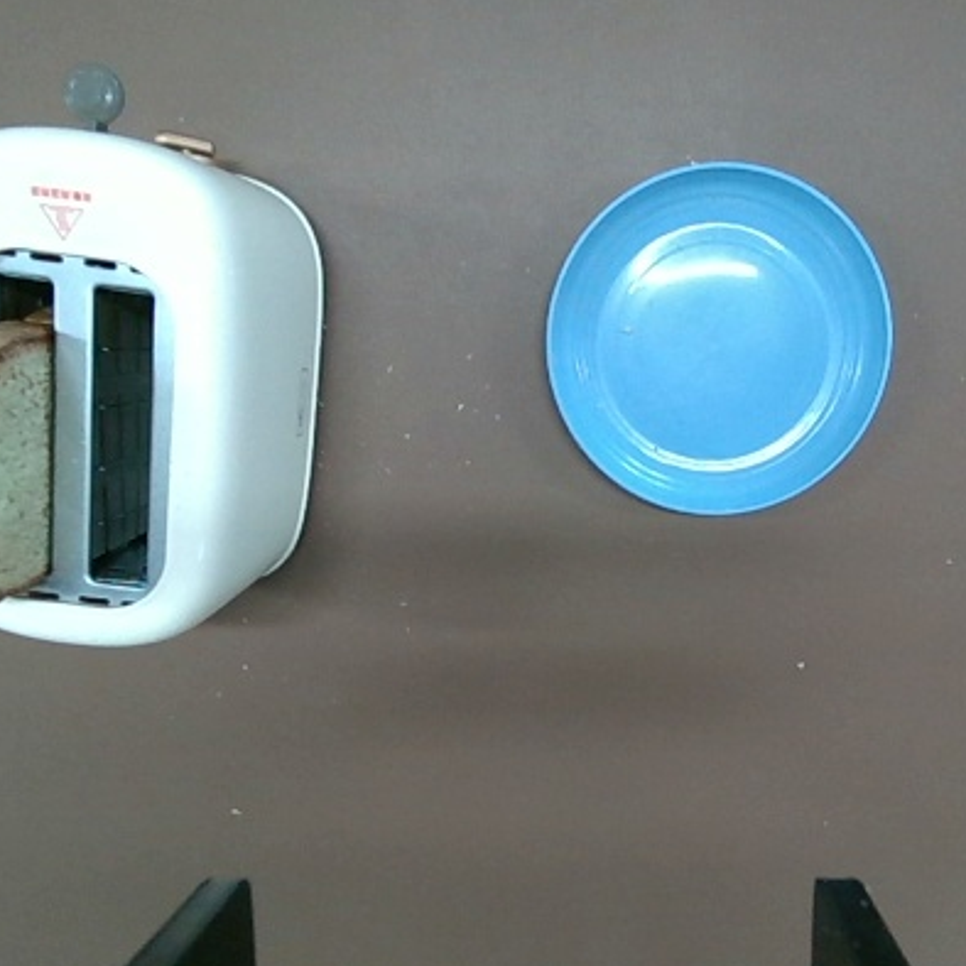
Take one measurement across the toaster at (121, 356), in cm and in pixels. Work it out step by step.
Real size ≈ 21.6 cm
Opposite edges: (121, 136), (121, 643)
Apparent size = 643 - 136 = 507 px
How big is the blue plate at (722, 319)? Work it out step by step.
Real size ≈ 19.6 cm
Opposite edges: (719, 165), (719, 513)
Apparent size = 513 - 165 = 348 px
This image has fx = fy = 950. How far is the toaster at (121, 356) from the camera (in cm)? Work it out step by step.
Depth = focal length * real size / apparent size = 950 * 21.6 / 507 = 40.5 cm
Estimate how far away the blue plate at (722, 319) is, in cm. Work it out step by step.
Depth = focal length * real size / apparent size = 950 * 19.6 / 348 = 53.5 cm
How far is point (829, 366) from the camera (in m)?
0.560
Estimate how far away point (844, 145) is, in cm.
54.4
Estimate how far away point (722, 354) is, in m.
0.561
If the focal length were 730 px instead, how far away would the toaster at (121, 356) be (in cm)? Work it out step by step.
Depth = focal length * real size / apparent size = 730 * 21.6 / 507 = 31.1 cm
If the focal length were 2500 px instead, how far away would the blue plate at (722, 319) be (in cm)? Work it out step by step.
Depth = focal length * real size / apparent size = 2500 * 19.6 / 348 = 140.8 cm
